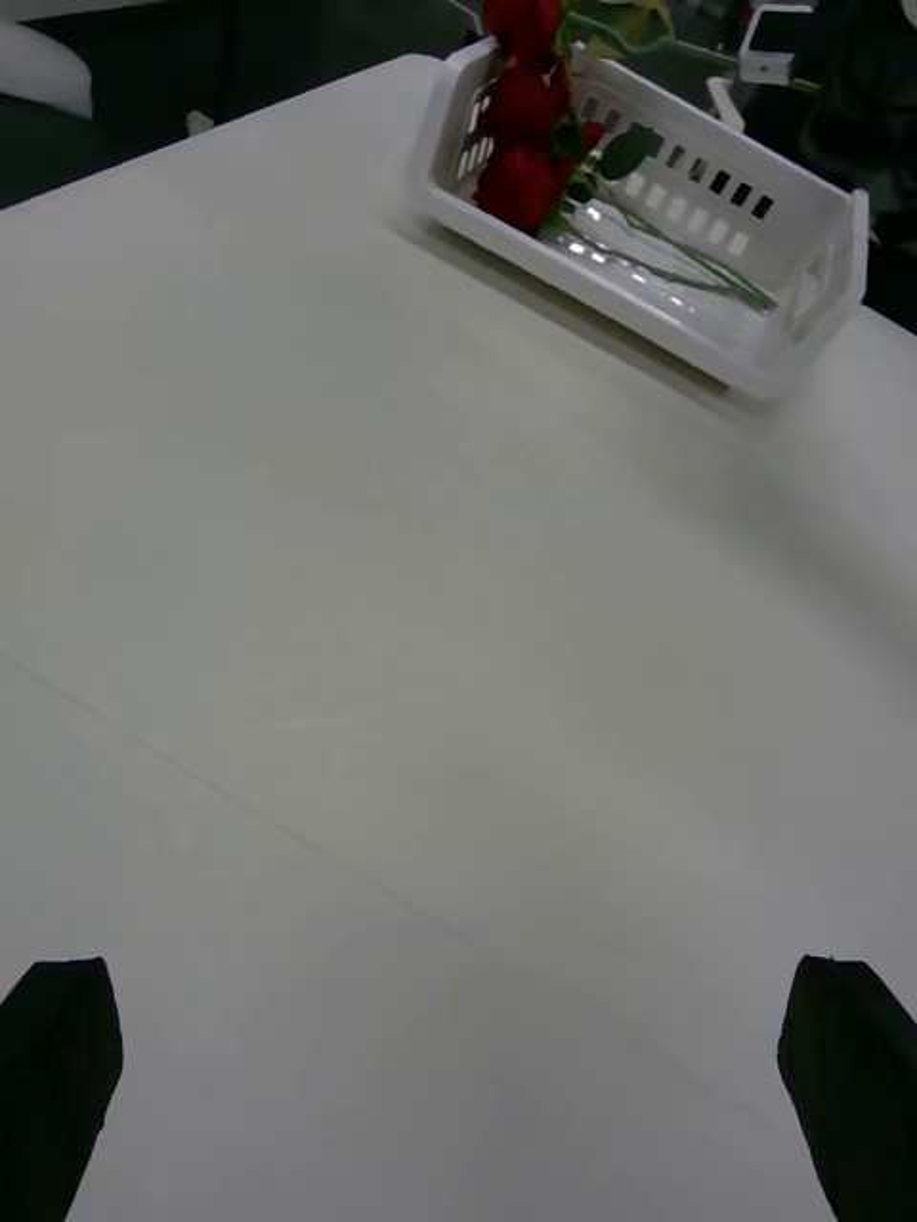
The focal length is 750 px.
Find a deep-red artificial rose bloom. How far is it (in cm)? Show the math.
Position in the image: (520, 107)
Opposite edges: (490, 100), (566, 107)
Size in pixels = sqrt((566 - 490)**2 + (107 - 100)**2) = 76 px
Actual size ~ 6.4 cm
Depth = focal length * actual size / size in pixels = 750 * 6.4 / 76 = 63.2 cm
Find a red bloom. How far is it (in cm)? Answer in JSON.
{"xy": [530, 31], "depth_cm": 58.5}
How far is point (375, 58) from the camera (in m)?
2.71
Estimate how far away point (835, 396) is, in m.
0.72
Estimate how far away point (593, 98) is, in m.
0.74
